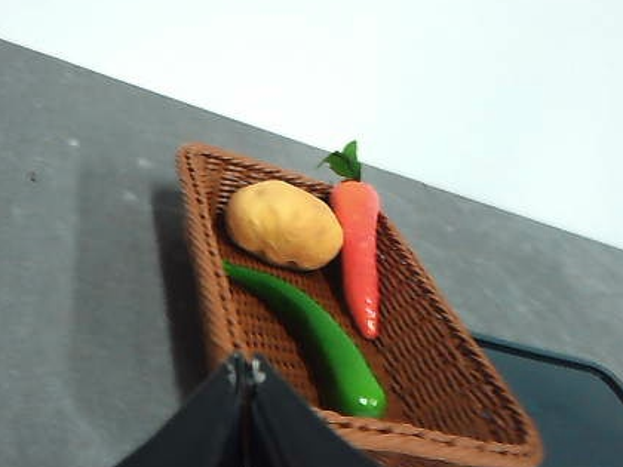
**Left or right: which way does the wicker basket at x=203, y=270 travel to reach the carrot in this shot?**
right

**To line up with the pepper, should the gripper slide right or left?**
right

**In the photo, does the potato need to be moved right or left to come in line with the stationary gripper?**
left

